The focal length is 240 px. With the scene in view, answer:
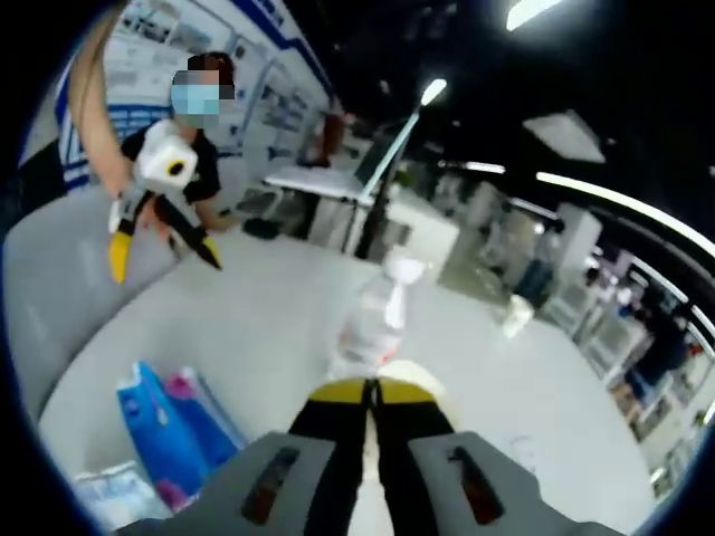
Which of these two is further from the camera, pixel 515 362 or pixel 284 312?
pixel 515 362

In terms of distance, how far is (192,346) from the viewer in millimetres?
212

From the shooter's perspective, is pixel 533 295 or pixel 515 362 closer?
pixel 515 362

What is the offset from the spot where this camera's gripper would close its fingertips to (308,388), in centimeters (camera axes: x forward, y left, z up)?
(11.2, 7.9, -7.5)

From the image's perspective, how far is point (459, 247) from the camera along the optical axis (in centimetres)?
397.3

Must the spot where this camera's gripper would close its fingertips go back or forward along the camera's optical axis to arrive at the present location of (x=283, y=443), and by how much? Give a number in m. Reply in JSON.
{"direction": "back", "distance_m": 0.076}

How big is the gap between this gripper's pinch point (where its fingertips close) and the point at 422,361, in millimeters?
244

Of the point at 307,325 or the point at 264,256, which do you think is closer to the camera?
the point at 307,325

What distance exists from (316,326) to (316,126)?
15.547 ft

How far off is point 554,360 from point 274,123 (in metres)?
3.527

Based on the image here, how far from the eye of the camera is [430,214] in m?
2.069

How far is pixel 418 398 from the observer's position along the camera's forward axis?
0.085 m

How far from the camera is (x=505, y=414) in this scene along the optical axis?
0.279 metres

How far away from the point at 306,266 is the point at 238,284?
0.528 feet

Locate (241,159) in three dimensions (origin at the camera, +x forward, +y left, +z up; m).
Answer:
(2.212, 1.457, 1.300)

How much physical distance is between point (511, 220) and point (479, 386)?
428.7 cm

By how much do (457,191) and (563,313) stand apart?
3148mm

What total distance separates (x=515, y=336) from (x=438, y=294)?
0.818ft

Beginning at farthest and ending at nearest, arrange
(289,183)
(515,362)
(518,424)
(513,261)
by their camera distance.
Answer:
(513,261)
(289,183)
(515,362)
(518,424)

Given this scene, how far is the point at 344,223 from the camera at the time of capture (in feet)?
5.800

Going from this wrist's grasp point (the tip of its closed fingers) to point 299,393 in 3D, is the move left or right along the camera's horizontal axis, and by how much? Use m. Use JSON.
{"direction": "left", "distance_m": 0.087}

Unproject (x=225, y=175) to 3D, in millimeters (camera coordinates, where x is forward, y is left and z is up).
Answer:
(2033, 1528, 1027)

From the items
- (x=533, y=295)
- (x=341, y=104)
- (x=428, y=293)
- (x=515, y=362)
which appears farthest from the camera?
(x=341, y=104)

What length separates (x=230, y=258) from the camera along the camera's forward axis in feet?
1.305

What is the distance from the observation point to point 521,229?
11.294 feet

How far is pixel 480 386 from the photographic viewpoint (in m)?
0.327

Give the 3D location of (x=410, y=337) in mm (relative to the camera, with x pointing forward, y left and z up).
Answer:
(389, -70, -111)
